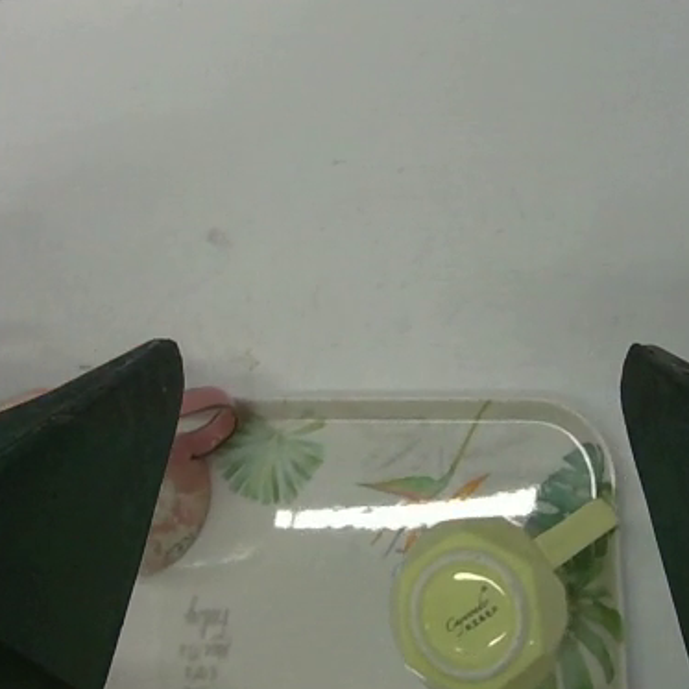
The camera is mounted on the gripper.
Operator: Suppose the frame were flipped horizontally; would the green mug then be rightward of the yellow handle?
Robot: Yes.
Operator: If something is placed just left of the green mug in the picture, is it on the side of the green mug that faces the yellow handle?
Robot: No.
